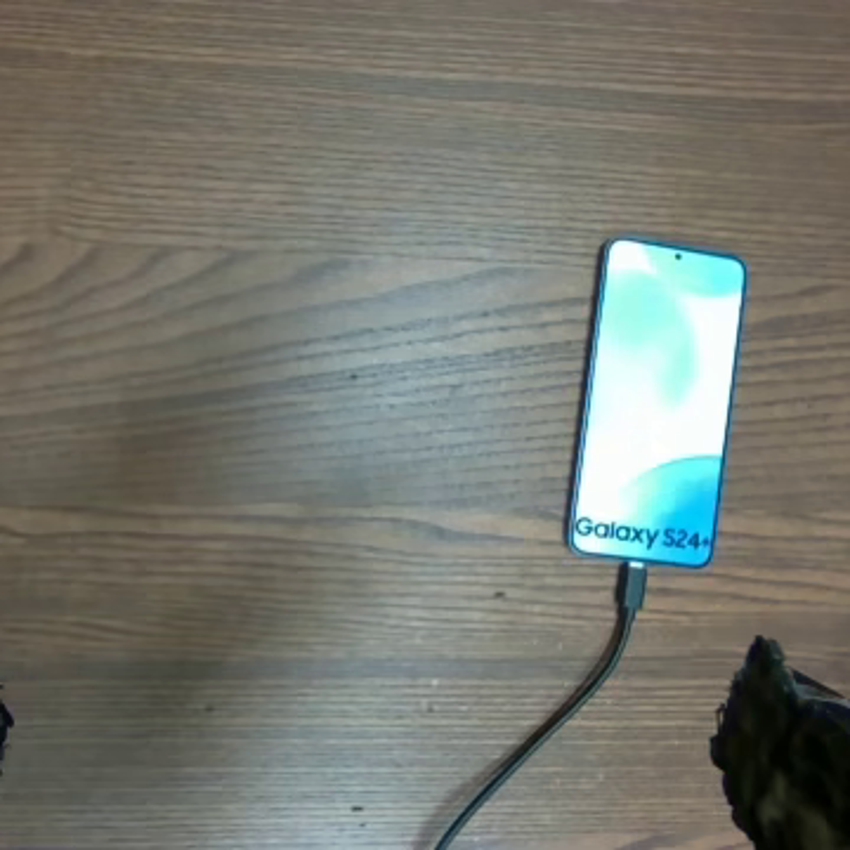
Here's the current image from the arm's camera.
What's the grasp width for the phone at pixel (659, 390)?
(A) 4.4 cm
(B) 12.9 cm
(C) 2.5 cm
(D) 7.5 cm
(D) 7.5 cm
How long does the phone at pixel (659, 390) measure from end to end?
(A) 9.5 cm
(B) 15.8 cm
(B) 15.8 cm
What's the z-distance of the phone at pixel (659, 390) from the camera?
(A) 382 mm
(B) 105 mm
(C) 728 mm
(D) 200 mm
(A) 382 mm
